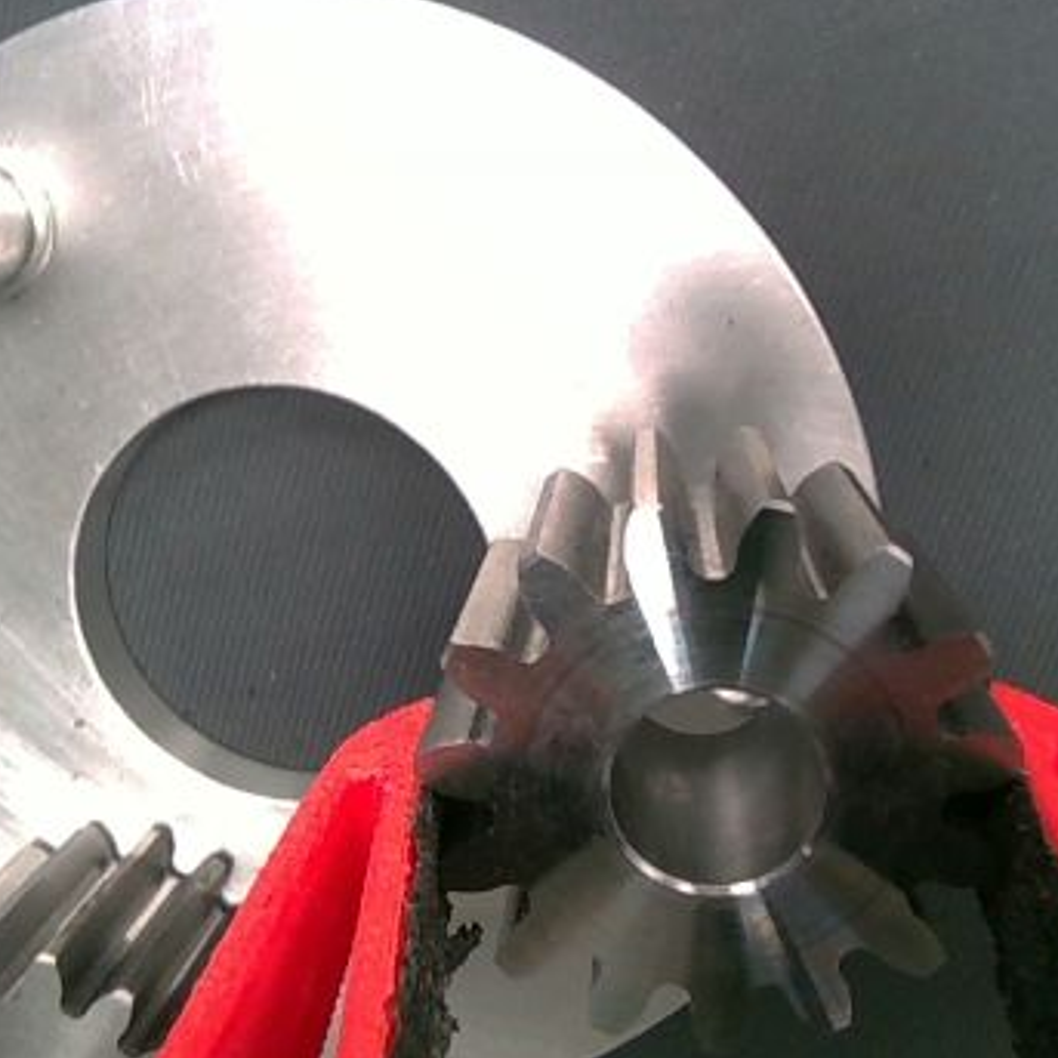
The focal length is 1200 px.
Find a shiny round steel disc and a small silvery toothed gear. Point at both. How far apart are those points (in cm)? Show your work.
Shiny round steel disc: pixel (334, 189), depth ≈ 12.9 cm
Small silvery toothed gear: pixel (720, 732), depth ≈ 9.0 cm
Difference in the image plane ≈ 6.2 cm
Depth difference = 12.9 - 9.0 = 3.9 cm
Total distance = √(difference in the image plane² + depth difference²) = √(6.2² + 3.9²) = 7.3 cm
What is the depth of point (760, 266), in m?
0.127
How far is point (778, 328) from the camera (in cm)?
12.9
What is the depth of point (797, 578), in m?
0.082
